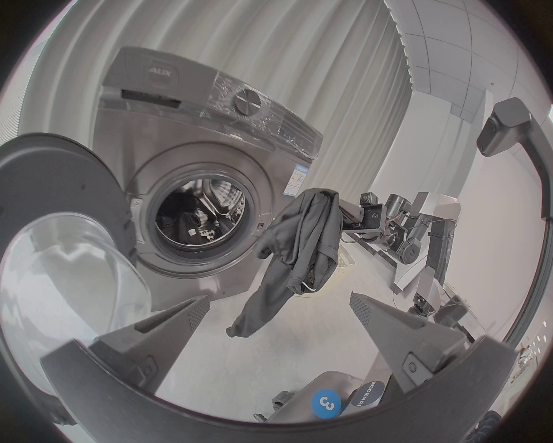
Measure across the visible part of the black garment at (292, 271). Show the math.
True span ≈ 13.0 cm
Opposite edges: (256, 243), (317, 290)
Span in the image = √((317 - 256)² + (290 - 243)²) = 77 px
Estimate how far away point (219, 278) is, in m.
0.566
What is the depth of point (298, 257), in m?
0.220
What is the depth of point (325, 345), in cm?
64.5
